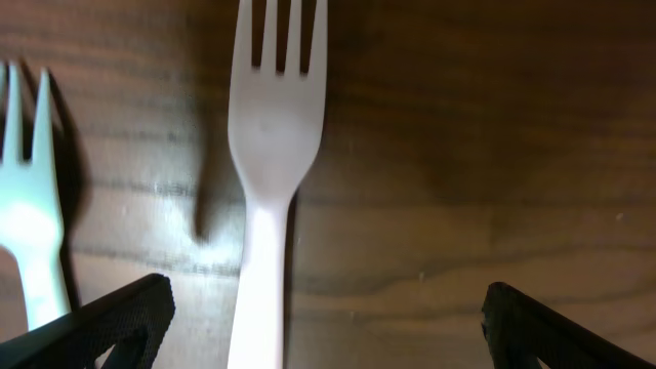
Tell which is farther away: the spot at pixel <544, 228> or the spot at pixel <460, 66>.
spot at pixel <544, 228>

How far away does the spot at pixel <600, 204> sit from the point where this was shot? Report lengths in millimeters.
112

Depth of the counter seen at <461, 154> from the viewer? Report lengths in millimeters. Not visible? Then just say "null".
102

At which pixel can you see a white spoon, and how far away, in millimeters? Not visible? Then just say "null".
null

